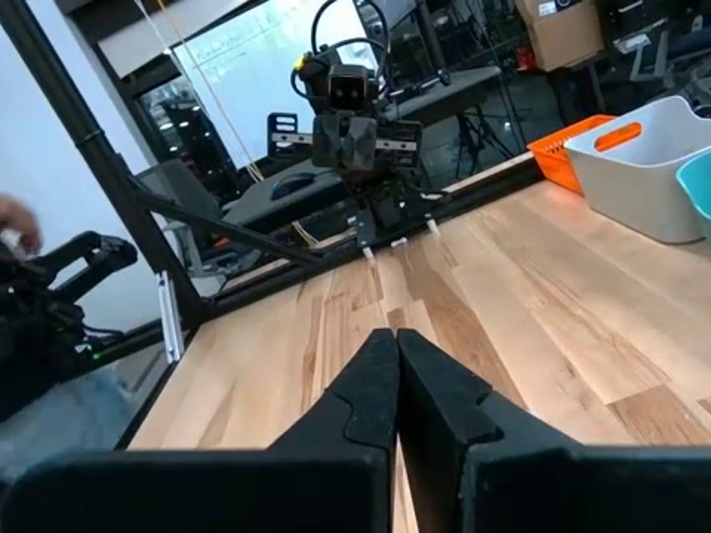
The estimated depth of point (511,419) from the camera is 6 centimeters.
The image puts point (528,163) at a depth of 77 centimeters.
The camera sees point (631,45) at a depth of 206 centimeters.
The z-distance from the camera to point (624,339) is 35 centimeters.
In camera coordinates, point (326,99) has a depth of 61 centimeters.
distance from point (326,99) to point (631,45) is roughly 205 centimeters
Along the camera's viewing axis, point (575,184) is 62 centimeters out.
